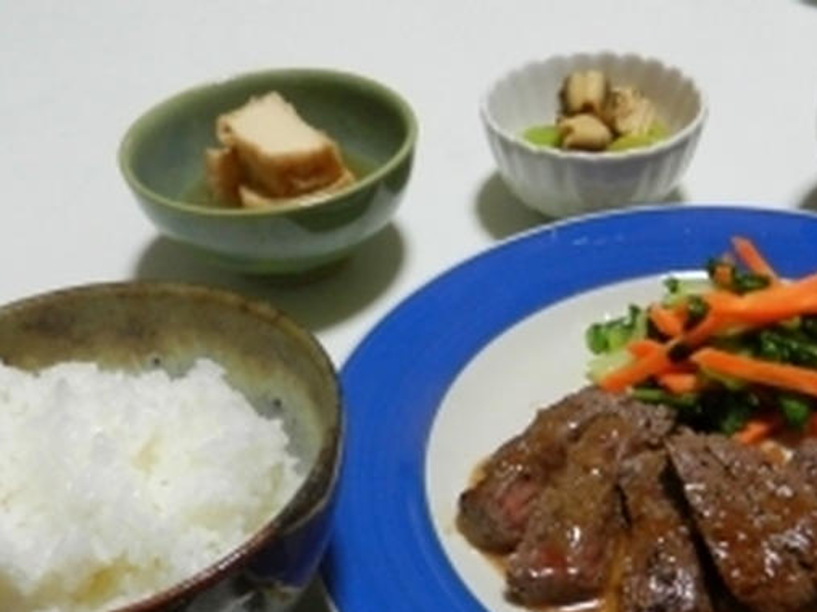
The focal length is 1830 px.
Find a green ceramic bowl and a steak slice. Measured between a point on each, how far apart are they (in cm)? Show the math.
Green ceramic bowl: pixel (287, 224), depth ≈ 64.0 cm
Steak slice: pixel (767, 527), depth ≈ 57.4 cm
Gap in the image plane ≈ 19.0 cm
Depth gap = 64.0 - 57.4 = 6.6 cm
Total distance = sqrt(gap in the image plane^2 + depth gap^2) = sqrt(19.0^2 + 6.6^2) = 20.1 cm
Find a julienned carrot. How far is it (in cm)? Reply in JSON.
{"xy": [767, 305], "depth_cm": 63.4}
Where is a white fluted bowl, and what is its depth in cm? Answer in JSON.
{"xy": [582, 168], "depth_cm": 67.6}
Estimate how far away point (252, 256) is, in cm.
65.2
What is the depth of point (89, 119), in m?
0.801
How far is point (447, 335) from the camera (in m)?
0.635
